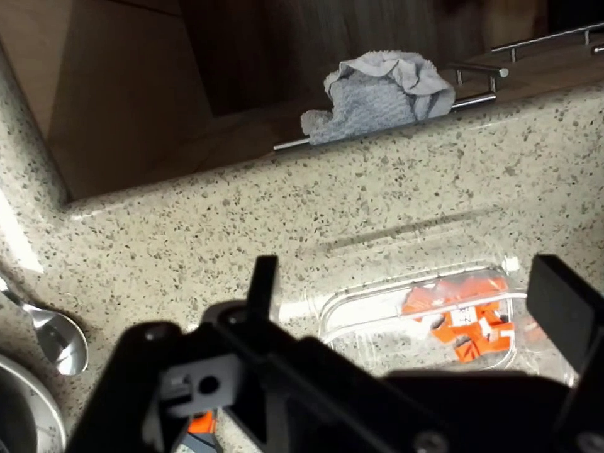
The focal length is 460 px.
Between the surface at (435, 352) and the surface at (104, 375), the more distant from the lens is the surface at (435, 352).
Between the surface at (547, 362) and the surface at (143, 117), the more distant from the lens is the surface at (143, 117).
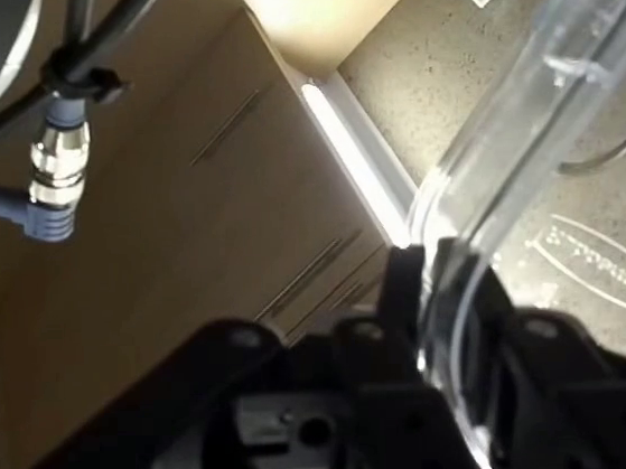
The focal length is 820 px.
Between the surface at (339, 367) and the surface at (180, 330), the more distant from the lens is the surface at (180, 330).
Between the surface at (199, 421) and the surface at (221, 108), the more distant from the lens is the surface at (221, 108).
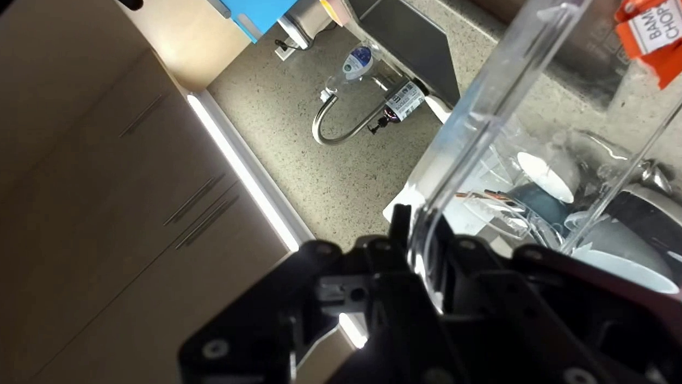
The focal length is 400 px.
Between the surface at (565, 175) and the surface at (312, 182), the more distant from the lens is the surface at (312, 182).
